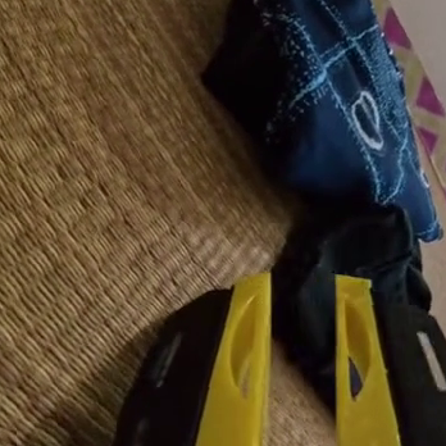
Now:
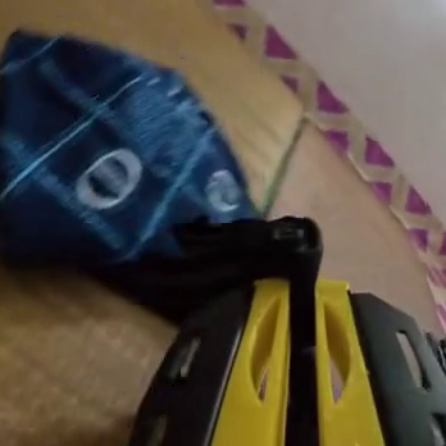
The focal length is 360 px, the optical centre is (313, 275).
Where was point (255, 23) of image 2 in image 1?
[378, 2]
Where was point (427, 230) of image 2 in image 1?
out of view
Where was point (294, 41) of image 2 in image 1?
[409, 31]
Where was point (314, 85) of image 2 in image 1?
[419, 79]
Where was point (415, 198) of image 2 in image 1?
out of view
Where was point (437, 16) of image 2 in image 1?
out of view
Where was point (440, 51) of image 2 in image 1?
out of view
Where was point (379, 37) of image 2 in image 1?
out of view
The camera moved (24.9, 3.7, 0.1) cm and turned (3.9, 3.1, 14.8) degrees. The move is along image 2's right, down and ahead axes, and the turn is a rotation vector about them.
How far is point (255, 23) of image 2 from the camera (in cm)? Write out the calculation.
In image 1: (378, 2)
Lens distortion: too large to triangulate
Depth by eye: about 197.6 cm
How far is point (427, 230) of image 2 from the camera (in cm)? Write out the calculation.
In image 1: out of view, so can't triangulate
Depth by eye: about 300.3 cm
